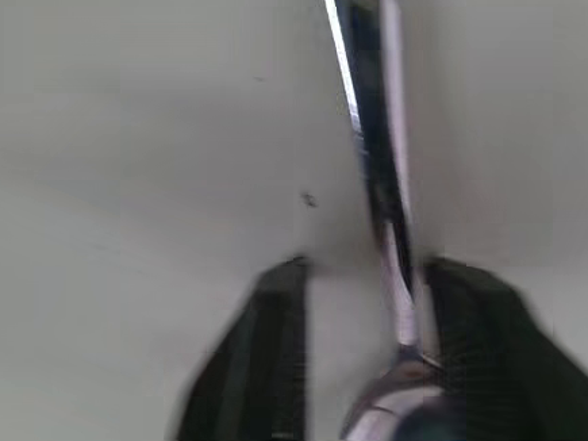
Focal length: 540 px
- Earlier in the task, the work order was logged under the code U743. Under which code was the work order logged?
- U743
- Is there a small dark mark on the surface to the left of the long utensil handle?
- Yes, there is a small dark mark on the surface to the left of the handle.
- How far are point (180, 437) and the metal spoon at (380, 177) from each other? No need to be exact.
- Somewhere around 2 inches.
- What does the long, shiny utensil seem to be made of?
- Shiny metal
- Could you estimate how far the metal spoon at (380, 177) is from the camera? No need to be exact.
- It's roughly 3 inches from the lens.
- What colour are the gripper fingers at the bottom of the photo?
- The gripper fingers are black.
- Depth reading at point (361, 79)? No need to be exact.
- That's 3 inches.
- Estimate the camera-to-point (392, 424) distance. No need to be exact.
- Close to 4 inches.
